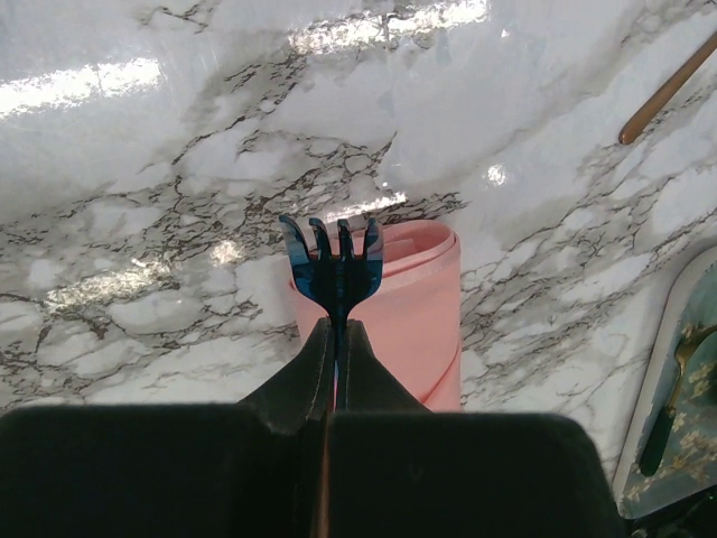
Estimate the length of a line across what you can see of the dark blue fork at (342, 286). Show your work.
True size ≈ 2.3 cm
Endpoints: (297, 286), (379, 286)
Apparent size = 379 − 297 = 82 px
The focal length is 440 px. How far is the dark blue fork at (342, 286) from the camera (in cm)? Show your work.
Distance from the camera = focal length × true size ÷ apparent size = 440 × 2.3 ÷ 82 = 12.3 cm
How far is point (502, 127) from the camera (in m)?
0.225
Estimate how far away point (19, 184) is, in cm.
16.9
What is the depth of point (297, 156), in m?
0.199
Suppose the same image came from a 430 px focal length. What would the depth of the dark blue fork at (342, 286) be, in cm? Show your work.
Distance from the camera = focal length × true size ÷ apparent size = 430 × 2.3 ÷ 82 = 12.1 cm
